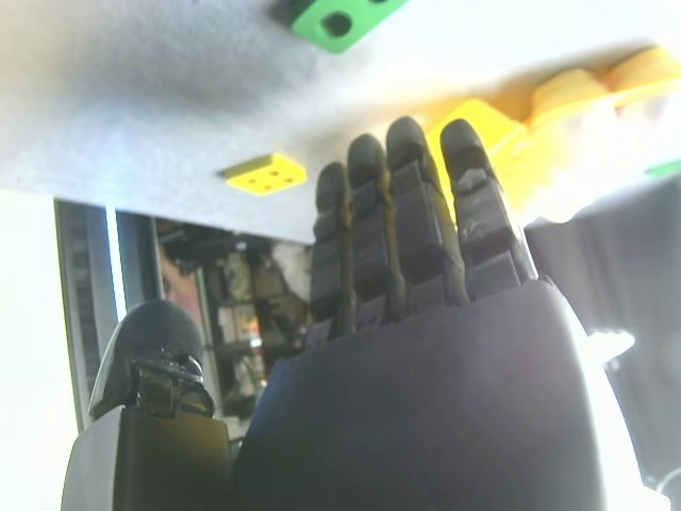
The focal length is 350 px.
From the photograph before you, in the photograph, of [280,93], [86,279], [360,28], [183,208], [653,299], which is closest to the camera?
[360,28]

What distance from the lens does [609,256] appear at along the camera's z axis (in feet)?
2.446

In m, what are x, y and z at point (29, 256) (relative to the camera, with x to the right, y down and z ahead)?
(-0.331, -0.016, 0.339)

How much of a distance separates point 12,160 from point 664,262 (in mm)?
936

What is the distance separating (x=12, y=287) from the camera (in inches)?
12.72

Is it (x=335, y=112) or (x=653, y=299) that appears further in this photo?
(x=653, y=299)

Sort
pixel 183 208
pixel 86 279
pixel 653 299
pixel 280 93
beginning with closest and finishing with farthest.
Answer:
pixel 280 93 → pixel 183 208 → pixel 86 279 → pixel 653 299

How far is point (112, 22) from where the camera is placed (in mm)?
110

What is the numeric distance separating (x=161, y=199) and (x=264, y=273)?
3.740ft

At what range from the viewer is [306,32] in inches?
4.75

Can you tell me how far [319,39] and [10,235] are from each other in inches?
15.14

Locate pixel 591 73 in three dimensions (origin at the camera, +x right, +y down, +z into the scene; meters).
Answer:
(0.124, -0.109, 0.189)

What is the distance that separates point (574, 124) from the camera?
183mm

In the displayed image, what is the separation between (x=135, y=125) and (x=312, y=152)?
3.86 inches

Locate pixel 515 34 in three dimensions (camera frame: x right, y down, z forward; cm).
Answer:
(6.6, -10.5, 15.3)

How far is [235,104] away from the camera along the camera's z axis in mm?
165

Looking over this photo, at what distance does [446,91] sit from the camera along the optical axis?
18.6 centimetres

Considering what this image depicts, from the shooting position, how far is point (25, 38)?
108mm

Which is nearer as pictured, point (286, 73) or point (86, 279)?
point (286, 73)

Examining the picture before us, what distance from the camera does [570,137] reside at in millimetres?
186

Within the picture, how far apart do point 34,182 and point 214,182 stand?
0.322ft

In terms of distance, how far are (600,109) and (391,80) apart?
0.364 feet

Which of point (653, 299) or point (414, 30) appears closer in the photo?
point (414, 30)
